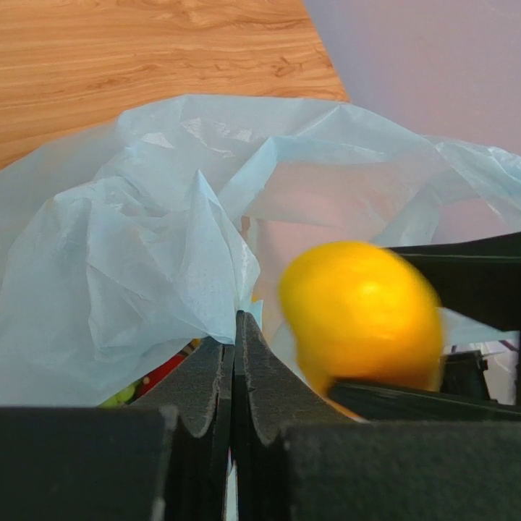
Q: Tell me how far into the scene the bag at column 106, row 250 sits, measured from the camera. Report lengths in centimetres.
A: about 17.4 cm
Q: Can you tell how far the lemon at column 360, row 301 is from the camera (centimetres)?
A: about 15.7 cm
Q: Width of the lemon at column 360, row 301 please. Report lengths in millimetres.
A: about 54 mm
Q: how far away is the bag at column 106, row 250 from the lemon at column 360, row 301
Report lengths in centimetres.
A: about 9.3 cm
